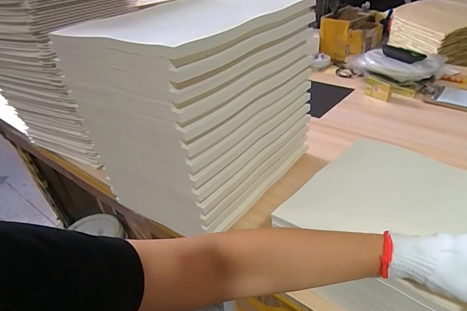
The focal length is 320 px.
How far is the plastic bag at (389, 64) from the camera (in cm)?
114.6
